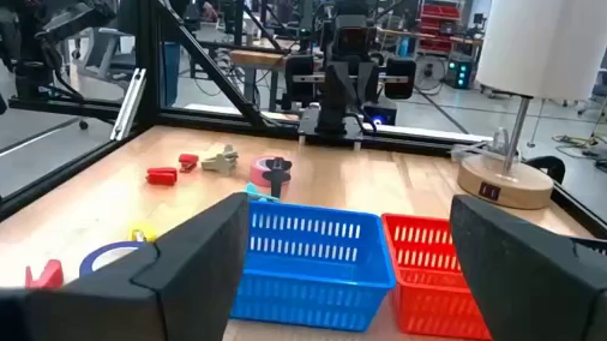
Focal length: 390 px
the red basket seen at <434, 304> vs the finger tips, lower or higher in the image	Lower
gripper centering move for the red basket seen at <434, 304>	Right by 81 mm, down by 166 mm
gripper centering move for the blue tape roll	Left by 203 mm, down by 150 mm
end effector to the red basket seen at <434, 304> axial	145 mm
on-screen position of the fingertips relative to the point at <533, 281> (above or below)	Above
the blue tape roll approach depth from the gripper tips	184 mm
